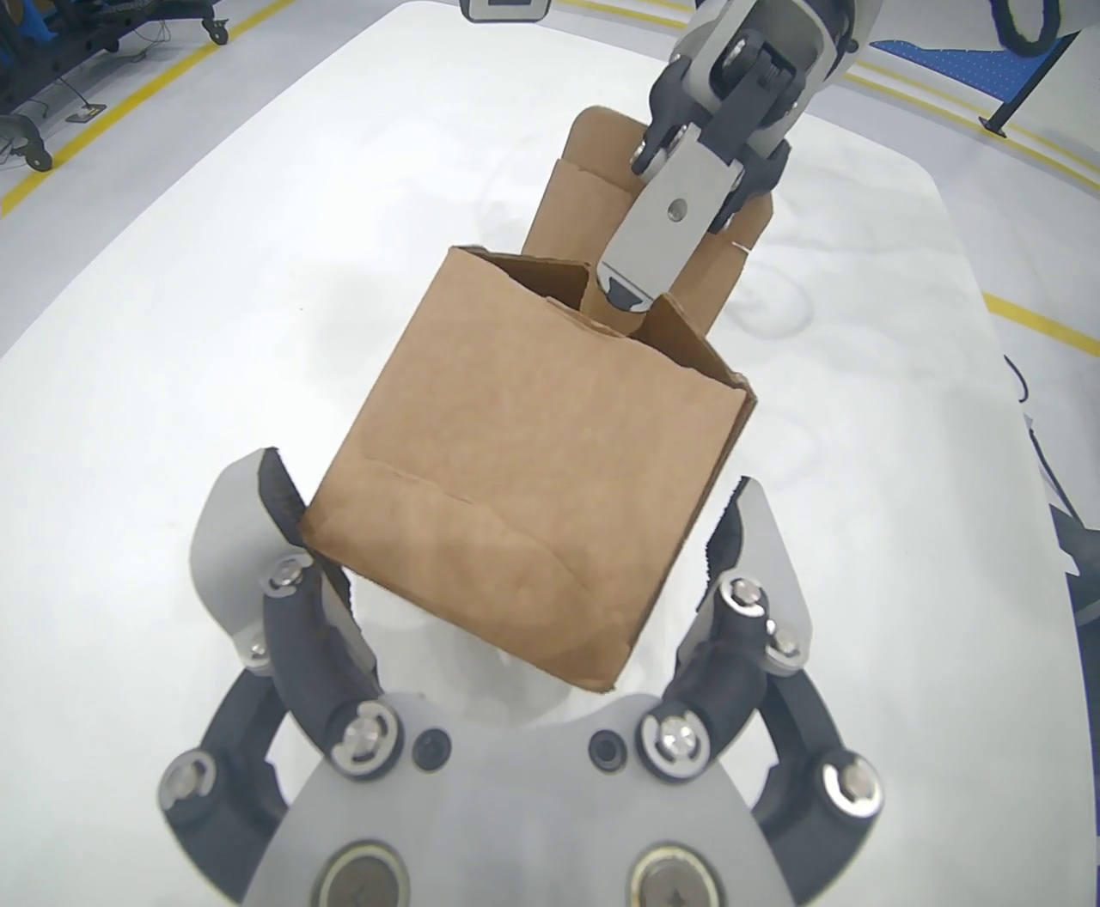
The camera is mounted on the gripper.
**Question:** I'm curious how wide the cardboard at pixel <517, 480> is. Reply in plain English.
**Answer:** From the image, the width of the cardboard at pixel <517, 480> is estimated at 8.2 cm.

